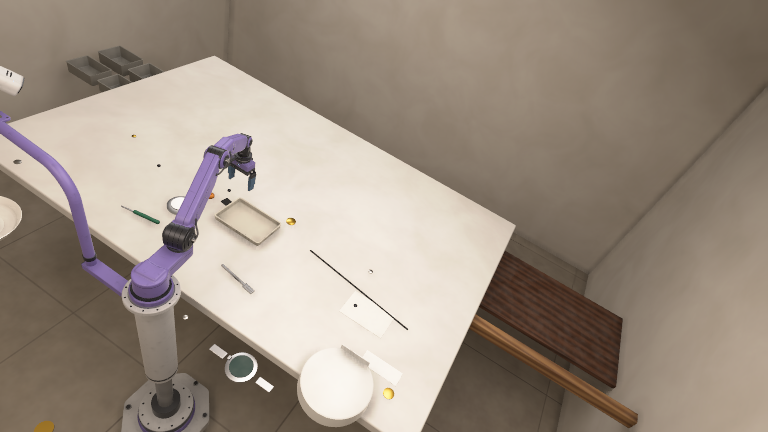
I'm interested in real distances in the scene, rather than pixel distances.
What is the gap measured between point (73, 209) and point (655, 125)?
10.207 feet

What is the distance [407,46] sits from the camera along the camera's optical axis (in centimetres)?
333.1

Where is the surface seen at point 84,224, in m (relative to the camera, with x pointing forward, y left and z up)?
(1.298, 0.881, -0.025)

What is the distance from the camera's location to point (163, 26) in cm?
341.6

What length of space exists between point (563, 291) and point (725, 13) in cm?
174.7

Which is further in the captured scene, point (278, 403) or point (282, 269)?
point (278, 403)

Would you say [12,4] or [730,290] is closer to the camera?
[730,290]

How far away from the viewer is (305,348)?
1619 millimetres

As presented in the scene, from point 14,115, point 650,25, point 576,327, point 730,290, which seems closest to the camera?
point 730,290

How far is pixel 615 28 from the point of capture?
2663mm

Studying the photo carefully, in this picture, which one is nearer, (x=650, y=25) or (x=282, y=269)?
(x=282, y=269)

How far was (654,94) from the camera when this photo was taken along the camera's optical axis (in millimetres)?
2744

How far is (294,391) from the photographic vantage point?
2.281m

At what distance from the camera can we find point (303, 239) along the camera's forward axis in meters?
1.990

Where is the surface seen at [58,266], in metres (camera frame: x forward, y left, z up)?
(2.408, 1.776, -0.276)

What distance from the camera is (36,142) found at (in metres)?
1.961

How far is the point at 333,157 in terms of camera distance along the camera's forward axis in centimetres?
248.3

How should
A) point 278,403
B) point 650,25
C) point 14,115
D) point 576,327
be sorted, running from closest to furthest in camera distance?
point 278,403
point 576,327
point 650,25
point 14,115

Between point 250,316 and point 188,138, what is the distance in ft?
3.624

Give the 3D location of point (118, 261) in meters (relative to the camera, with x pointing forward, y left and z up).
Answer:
(2.529, 1.522, -0.261)

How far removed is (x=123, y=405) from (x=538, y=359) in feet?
6.200

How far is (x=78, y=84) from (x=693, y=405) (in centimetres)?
389.0

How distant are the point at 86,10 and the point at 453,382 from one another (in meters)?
3.276
